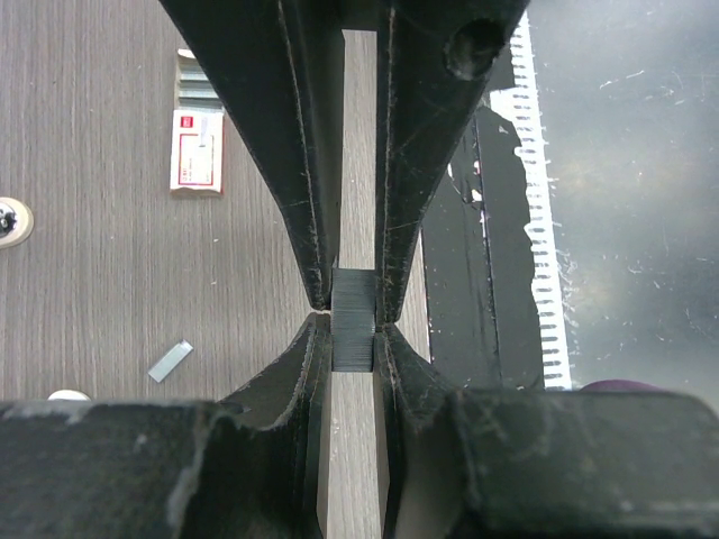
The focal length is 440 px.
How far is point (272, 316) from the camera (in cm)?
35.3
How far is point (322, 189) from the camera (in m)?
0.098
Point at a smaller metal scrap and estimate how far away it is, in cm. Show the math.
Position in the image: (178, 353)
Edge pixels: (153, 378), (188, 343)
Size in pixels = sqrt((188 - 153)**2 + (378 - 343)**2) = 49 px
Real size ~ 3.6 cm
Depth = focal length * real size / size in pixels = 440 * 3.6 / 49 = 32.3 cm
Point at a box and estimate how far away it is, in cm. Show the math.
Position in the image: (198, 131)
Edge pixels: (172, 151), (222, 153)
Size in pixels = sqrt((222 - 172)**2 + (153 - 151)**2) = 50 px
Real size ~ 3.8 cm
Depth = focal length * real size / size in pixels = 440 * 3.8 / 50 = 33.4 cm
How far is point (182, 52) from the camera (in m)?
0.363
